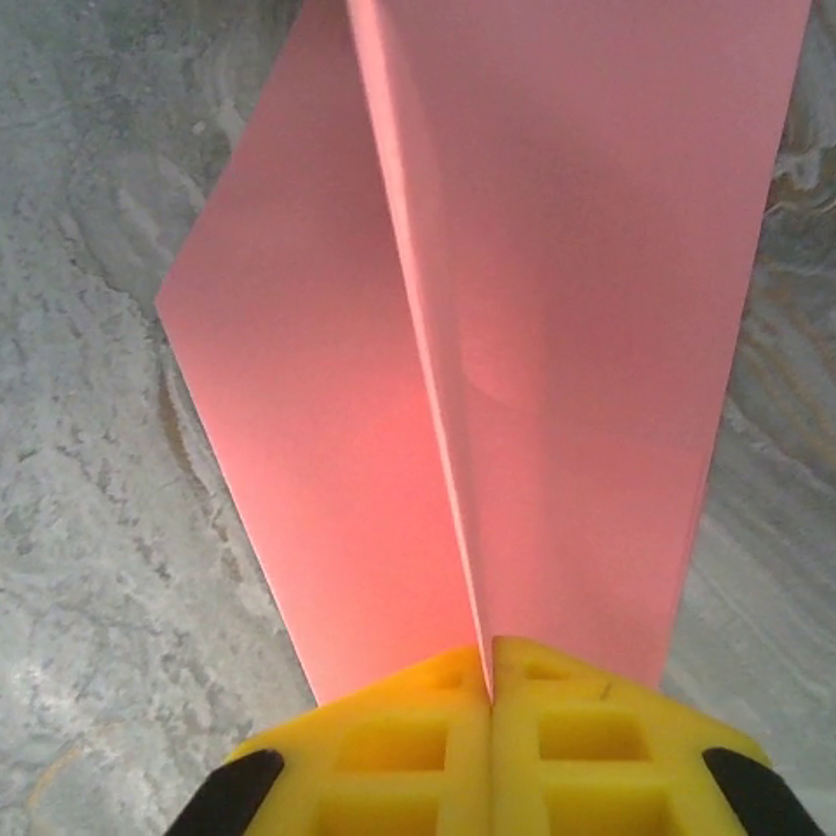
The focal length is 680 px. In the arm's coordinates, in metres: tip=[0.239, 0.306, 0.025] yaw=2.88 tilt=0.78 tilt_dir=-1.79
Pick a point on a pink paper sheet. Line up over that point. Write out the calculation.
Pink paper sheet: at (573, 157)
Where the gripper would land: (494, 674)
Error right in the picture ≈ 0.018 m
Error up in the picture ≈ 0.088 m
Picture right, in the arm's axes = (cos(yaw), sin(yaw)) = (cos(2.88), sin(2.88)) = (-0.966, 0.259)
Picture up, in the arm's axes = (-sin(yaw), cos(yaw)) = (-0.259, -0.966)
Move = error right · picture right + error up · picture up = 0.018 · (-0.966, 0.259) + 0.088 · (-0.259, -0.966) = (-0.040, -0.080) m
New position = tip + move = (0.239, 0.306) + (-0.040, -0.080) = (0.199, 0.226) m
Length of the move = √((-0.040)² + (-0.080)²) = 0.089 m
Lined up before the move (within 0.02 m)? 0.089 ≥ 0.02, so no
